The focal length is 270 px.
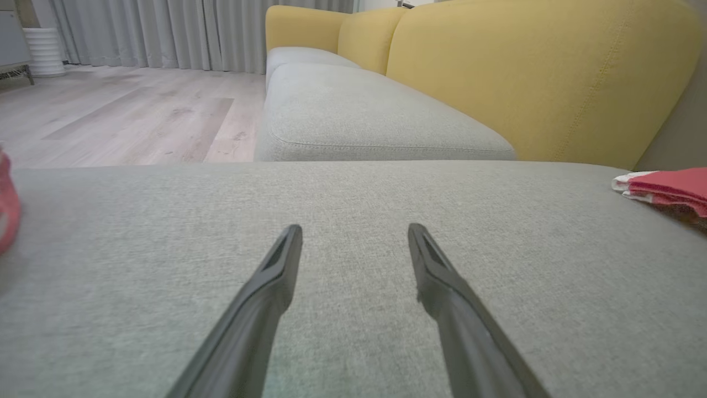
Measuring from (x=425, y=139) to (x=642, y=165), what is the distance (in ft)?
2.037

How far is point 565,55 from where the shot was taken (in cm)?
55.4

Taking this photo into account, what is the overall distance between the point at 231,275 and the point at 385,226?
103 millimetres

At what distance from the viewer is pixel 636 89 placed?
52.0cm

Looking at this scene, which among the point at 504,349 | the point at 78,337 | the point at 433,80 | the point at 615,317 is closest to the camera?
the point at 504,349

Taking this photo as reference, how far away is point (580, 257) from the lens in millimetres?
184

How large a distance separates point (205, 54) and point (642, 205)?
366.2cm

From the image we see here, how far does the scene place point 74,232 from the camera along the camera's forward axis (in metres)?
0.157

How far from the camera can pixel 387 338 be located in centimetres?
12.0

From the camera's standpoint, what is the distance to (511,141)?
0.690 metres

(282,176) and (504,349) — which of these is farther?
(282,176)

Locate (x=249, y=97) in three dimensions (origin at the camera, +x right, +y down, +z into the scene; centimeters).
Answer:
(-81.9, -89.0, 208.9)

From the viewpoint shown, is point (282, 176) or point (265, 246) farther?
point (282, 176)

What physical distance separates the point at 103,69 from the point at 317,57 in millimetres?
2413

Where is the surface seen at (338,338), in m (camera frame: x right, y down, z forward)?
(-0.007, 0.056, 0.118)

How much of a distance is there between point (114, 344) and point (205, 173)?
16.8 cm

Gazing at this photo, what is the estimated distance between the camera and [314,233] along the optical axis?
0.580 ft

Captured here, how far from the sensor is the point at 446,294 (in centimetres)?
7.4

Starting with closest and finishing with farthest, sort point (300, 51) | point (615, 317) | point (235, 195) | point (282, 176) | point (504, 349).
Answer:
point (504, 349), point (615, 317), point (235, 195), point (282, 176), point (300, 51)

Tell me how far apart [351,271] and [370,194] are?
0.094 metres

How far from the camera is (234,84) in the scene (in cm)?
242.7

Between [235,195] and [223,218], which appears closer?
[223,218]

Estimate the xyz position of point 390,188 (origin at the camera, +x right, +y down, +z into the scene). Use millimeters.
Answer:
(33, -20, 247)
